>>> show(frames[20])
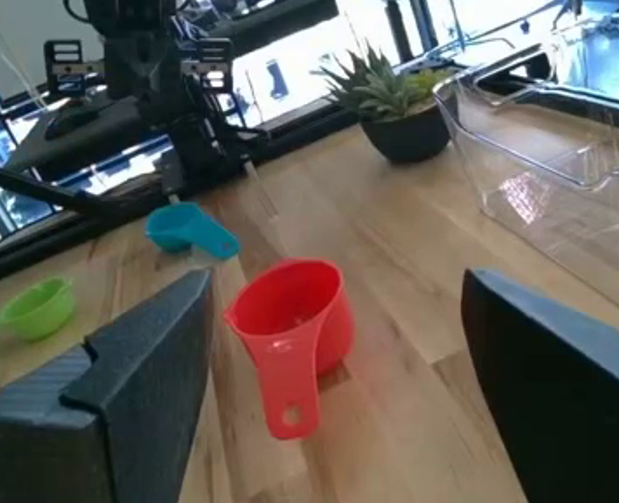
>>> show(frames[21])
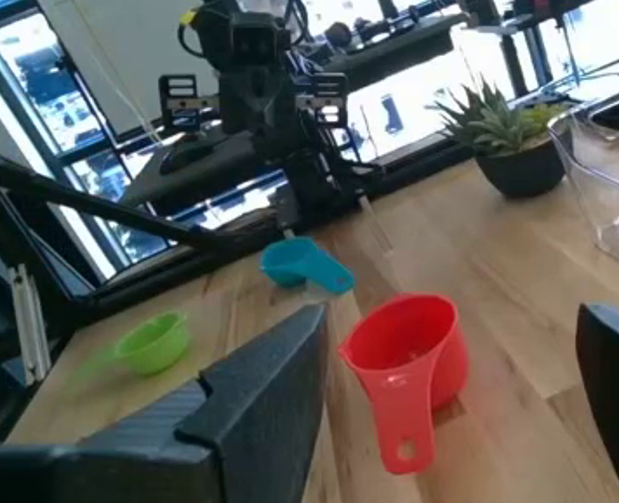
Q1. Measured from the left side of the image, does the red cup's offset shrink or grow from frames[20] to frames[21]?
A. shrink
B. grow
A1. B. grow

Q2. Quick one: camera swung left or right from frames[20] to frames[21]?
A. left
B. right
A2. A. left

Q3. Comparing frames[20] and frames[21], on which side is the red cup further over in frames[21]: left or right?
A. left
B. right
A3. B. right

